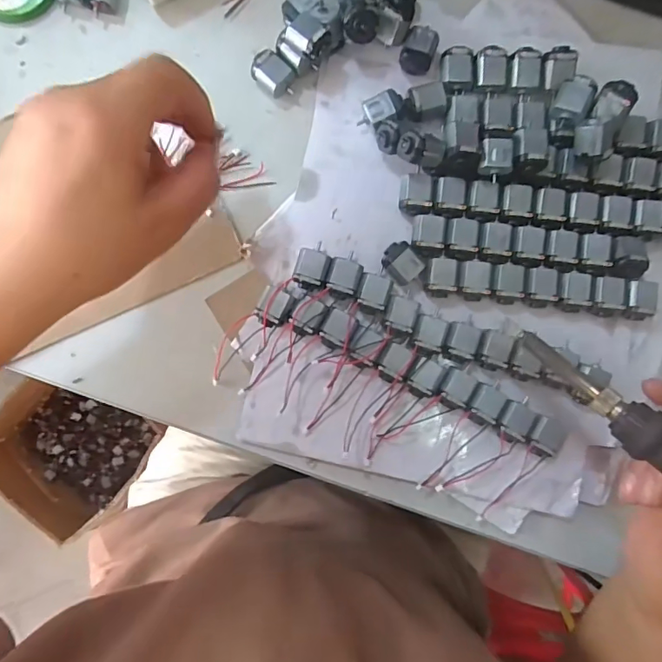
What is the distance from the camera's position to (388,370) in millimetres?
284

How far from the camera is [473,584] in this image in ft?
1.425

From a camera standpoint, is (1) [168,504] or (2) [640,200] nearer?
(2) [640,200]

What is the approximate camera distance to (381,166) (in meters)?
0.298

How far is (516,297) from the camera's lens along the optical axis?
28.6 cm

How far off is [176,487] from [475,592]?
0.280 metres

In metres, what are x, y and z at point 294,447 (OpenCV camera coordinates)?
(-0.022, 0.071, 0.298)

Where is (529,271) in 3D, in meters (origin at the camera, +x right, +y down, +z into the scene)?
(0.116, -0.035, 0.289)

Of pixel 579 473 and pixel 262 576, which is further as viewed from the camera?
pixel 579 473

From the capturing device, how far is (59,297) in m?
0.191

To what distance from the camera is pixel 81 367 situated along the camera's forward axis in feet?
0.996

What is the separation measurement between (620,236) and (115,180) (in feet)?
0.890

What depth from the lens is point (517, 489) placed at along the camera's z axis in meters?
0.295

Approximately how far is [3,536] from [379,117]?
1.206 m

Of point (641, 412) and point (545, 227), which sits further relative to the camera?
point (545, 227)

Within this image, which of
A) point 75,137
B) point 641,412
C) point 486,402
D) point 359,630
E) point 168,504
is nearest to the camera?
point 75,137

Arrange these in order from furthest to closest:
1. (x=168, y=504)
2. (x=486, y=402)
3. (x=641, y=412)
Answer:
(x=168, y=504) > (x=486, y=402) > (x=641, y=412)

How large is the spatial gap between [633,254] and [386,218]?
5.64 inches

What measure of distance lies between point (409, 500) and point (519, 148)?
0.708 feet

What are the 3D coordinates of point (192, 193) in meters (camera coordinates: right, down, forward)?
(-0.058, -0.058, 0.208)

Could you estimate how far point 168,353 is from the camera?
0.314 meters

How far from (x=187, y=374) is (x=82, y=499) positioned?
79.2cm

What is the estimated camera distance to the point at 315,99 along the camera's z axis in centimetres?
30.2
